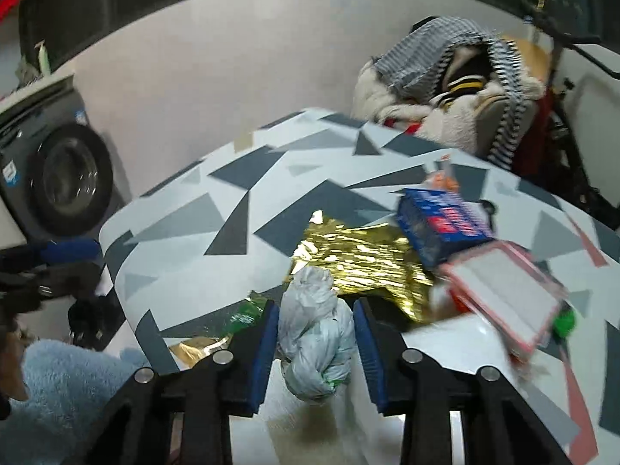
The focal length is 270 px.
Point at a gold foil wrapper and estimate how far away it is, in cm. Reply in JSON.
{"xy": [375, 258], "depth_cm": 23.1}
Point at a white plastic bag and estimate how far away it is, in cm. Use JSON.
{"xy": [315, 324], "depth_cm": 11.2}
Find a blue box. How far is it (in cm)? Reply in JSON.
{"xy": [439, 225], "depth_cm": 22.6}
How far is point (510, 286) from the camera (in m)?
0.193
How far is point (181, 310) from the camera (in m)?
0.240
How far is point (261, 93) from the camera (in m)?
0.974
